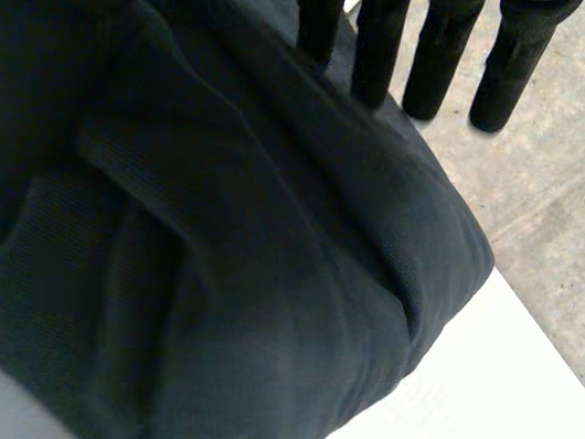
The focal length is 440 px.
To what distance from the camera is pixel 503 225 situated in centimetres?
63.0

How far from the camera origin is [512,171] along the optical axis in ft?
2.10

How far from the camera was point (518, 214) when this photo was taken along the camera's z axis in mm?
620

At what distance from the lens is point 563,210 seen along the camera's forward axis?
0.58 metres

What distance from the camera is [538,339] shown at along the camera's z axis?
1.598 ft

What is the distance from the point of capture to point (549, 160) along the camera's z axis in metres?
0.61

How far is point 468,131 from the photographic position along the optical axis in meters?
0.70

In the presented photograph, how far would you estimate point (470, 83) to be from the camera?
28.13 inches

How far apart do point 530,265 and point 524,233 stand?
0.05m

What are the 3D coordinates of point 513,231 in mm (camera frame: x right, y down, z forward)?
(322, 17, 619)

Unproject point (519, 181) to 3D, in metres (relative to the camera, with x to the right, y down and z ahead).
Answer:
(0.337, -0.056, 0.630)

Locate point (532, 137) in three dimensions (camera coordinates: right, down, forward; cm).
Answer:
(35.8, -12.2, 63.0)

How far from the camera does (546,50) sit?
64.4 centimetres

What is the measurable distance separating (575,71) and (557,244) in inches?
10.13

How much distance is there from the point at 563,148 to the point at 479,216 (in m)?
0.15
